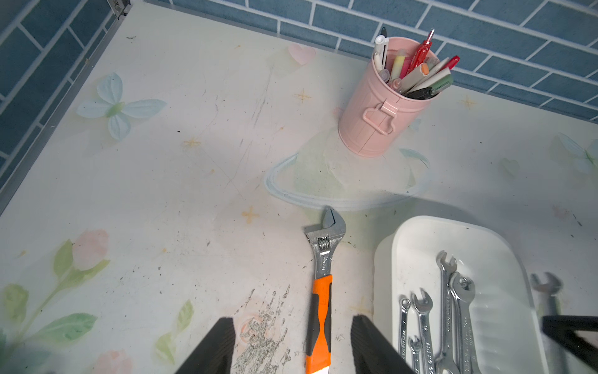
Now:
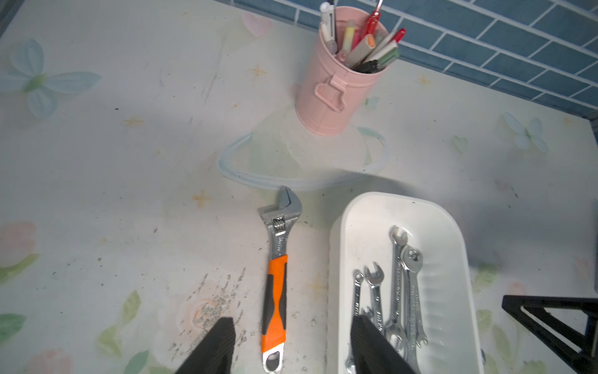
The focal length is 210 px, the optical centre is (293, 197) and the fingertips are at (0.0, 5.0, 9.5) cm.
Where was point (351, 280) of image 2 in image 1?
[397, 306]
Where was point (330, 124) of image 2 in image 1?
[374, 146]
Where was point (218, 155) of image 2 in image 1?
[265, 174]
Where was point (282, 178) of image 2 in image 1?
[325, 197]
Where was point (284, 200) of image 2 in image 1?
[329, 220]
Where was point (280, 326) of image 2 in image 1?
[325, 348]
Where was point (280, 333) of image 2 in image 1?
[325, 356]
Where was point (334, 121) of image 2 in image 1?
[378, 143]
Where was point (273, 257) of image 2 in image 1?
[318, 276]
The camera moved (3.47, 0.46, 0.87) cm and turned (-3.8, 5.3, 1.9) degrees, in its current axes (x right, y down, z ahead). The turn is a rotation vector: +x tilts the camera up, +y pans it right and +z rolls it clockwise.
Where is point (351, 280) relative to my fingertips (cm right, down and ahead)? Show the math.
Same point in image 1: (397, 306)
Lens distortion: small
With the camera's turn undone = (397, 306) rotated by (3.8, -5.3, -1.9) degrees = (374, 282)
Shift in x = 374 - 351 = 23 px
Pixels from centre = 374 - 293 = 81 px
Depth = (focal length * move right - pixels from centre * move ahead) / shift = (210 * 3.47 - 81 * 0.87) / 23 = (728.7 - 70.47) / 23 = 658.23 / 23 = 28.6 cm
Right of the camera ≈ 7.9 cm
Down from the camera ≈ 10.6 cm
From the fingertips = (right, down, depth) - fingertips = (7.9, 10.6, 28.6) - (0.0, 5.0, 9.5) = (7.9, 5.6, 19.1) cm
Would the fingertips close on that exact spot? no
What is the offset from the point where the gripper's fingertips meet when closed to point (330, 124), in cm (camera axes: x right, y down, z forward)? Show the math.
Same point in image 1: (374, 146)
Lens distortion: small
With the camera's turn undone = (374, 146) rotated by (3.8, -5.3, -1.9) degrees = (352, 130)
Shift in x = 352 - 330 = 22 px
Pixels from centre = 352 - 293 = 59 px
Depth = (focal length * move right - pixels from centre * move ahead) / shift = (210 * 3.47 - 59 * 0.87) / 22 = (728.7 - 51.33) / 22 = 677.37 / 22 = 30.8 cm
Right of the camera ≈ 5.5 cm
Down from the camera ≈ -10.1 cm
From the fingertips = (right, down, depth) - fingertips = (5.5, -10.1, 30.8) - (0.0, 5.0, 9.5) = (5.5, -15.1, 21.3) cm
Would the fingertips close on that exact spot? no
